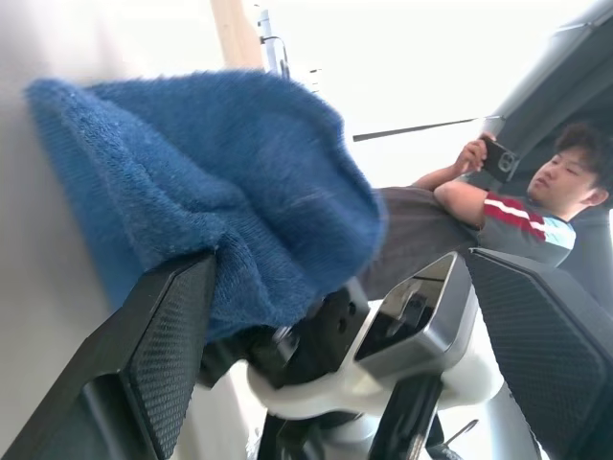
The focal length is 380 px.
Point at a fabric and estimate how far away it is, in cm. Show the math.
Pixel: (231, 163)
Opposite edges: (84, 236), (342, 127)
Span in the image = √((342 - 84)² + (236 - 127)²) = 280 px
Actual span ≈ 8.1 cm
Depth = focal length · actual span / span in the image = 380 · 8.1 / 280 = 11.0 cm
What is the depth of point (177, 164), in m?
0.101
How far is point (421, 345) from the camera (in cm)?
11.4
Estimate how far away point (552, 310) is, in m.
0.067
